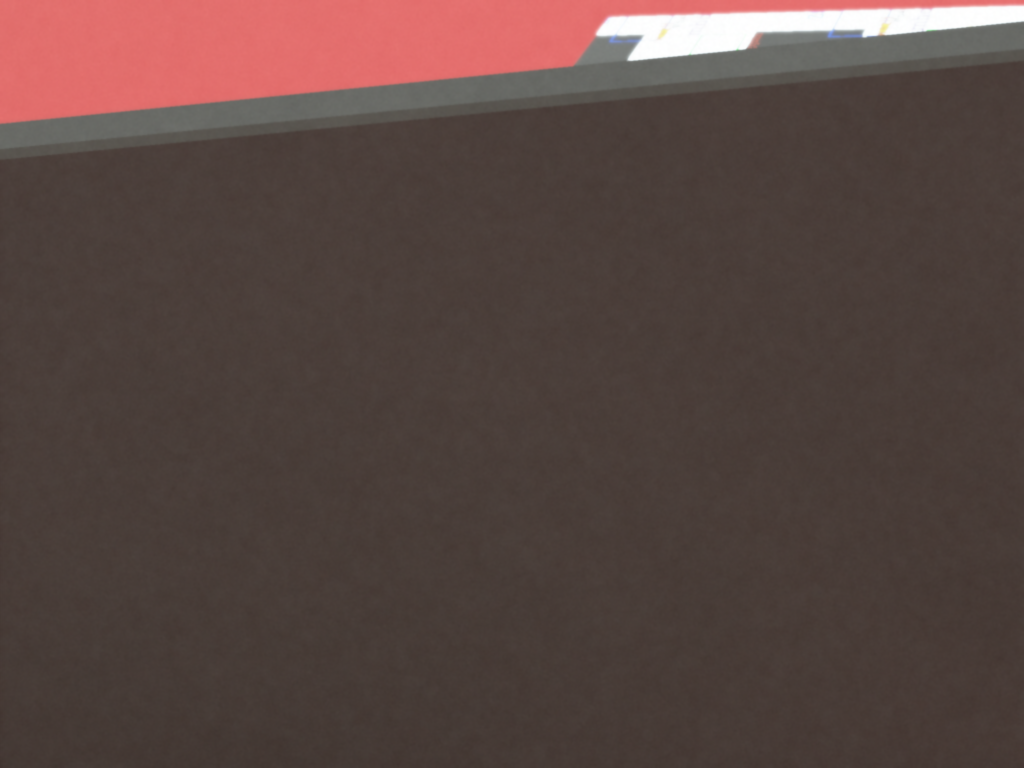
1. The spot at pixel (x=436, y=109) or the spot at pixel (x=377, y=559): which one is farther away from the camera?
The spot at pixel (x=377, y=559)
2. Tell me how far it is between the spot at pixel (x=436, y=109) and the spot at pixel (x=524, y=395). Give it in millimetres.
50 mm
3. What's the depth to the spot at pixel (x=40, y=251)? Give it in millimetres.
301 mm
